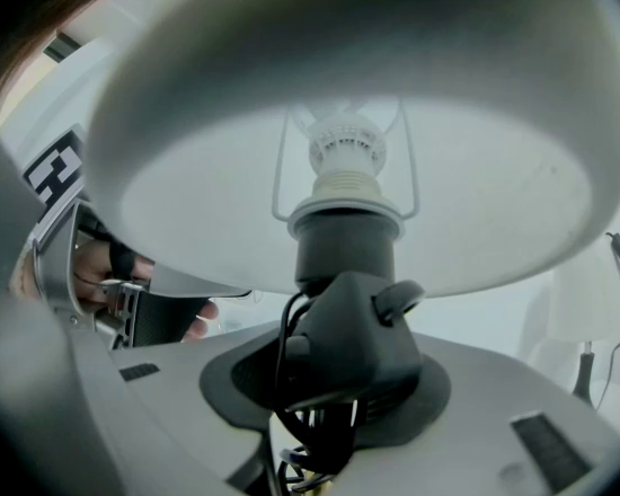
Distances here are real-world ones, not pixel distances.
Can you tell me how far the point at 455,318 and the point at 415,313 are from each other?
0.102m

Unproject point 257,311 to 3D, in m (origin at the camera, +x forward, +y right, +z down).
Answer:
(0.646, -0.208, 0.251)

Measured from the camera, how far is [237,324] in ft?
2.038

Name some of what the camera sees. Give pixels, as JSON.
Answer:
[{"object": "black cord", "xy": [302, 446]}]

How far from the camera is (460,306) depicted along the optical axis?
31.1 cm

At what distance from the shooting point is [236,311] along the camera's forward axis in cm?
64.1

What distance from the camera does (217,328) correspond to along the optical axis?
1.936 ft

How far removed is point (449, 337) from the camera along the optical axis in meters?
0.314

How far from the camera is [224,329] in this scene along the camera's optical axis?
591 millimetres

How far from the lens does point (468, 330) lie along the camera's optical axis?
0.290 m

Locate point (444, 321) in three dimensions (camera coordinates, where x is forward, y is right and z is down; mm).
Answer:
(323, 318, 184)

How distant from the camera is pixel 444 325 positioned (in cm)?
32.2
